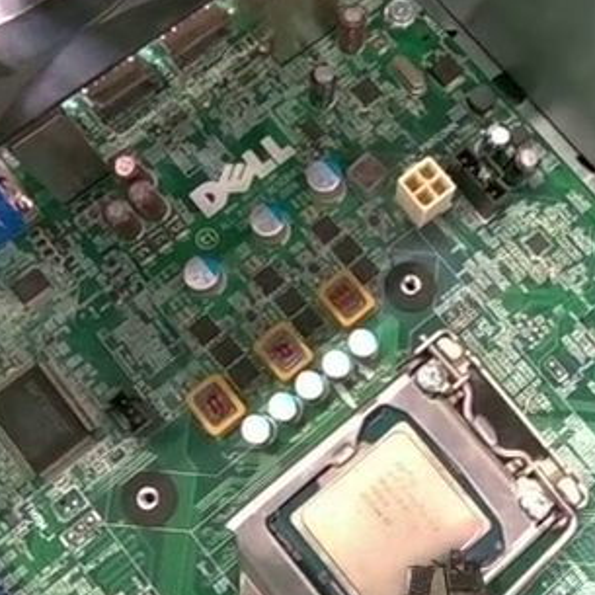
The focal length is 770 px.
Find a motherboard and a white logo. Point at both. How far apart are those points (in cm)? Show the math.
Motherboard: at (289, 328), depth: about 17.1 cm
White logo: at (237, 176), depth: about 18.6 cm
Difference across the image: about 3.9 cm
Depth difference = 18.6 - 17.1 = 1.5 cm
Distance = sqrt(difference across the image^2 + depth difference^2) = sqrt(3.9^2 + 1.5^2) = 4.2 cm
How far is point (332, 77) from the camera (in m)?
0.18
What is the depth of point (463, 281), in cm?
18.4
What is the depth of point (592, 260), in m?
0.19
